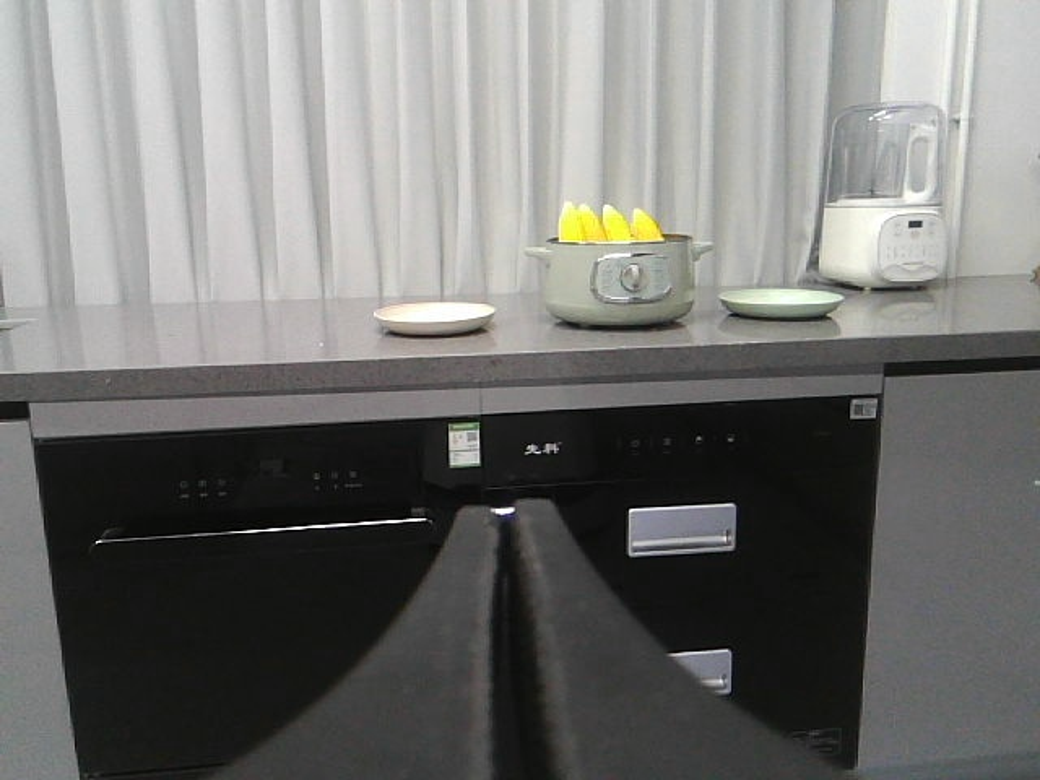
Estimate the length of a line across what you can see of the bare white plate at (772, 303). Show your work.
Actual span ≈ 18.0 cm
Opposite edges: (722, 303), (840, 303)
Span in the image = 840 - 722 = 118 px
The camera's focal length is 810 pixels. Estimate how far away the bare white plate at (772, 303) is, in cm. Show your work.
Distance from the camera = focal length * actual span / span in the image = 810 * 18.0 / 118 = 123.6 cm
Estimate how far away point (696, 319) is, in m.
1.32
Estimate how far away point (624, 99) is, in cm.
166.3
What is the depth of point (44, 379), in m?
1.05
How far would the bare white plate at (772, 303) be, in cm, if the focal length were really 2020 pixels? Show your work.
Distance from the camera = focal length * actual span / span in the image = 2020 * 18.0 / 118 = 308.1 cm
